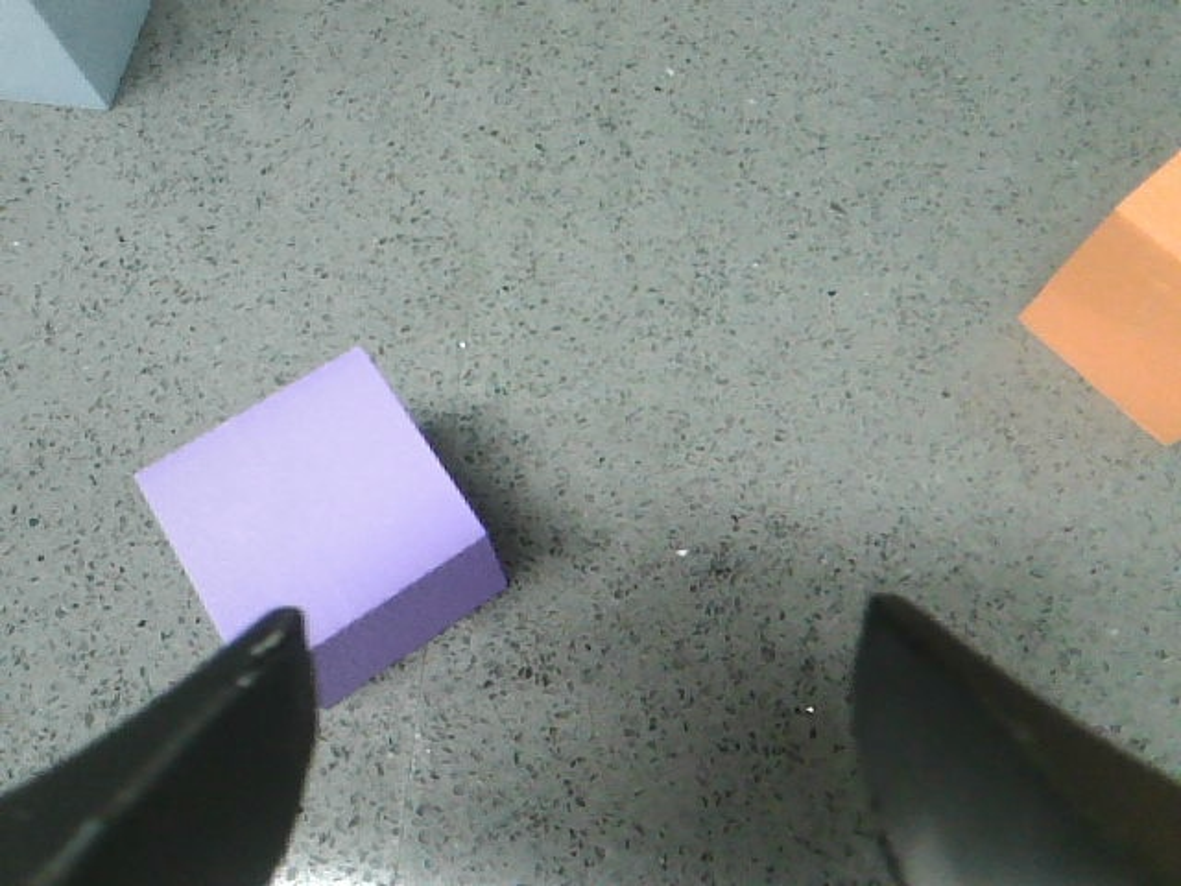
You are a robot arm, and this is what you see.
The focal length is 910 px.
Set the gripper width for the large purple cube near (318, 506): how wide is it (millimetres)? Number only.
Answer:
60
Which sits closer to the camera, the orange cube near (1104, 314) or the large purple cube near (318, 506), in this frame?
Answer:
large purple cube
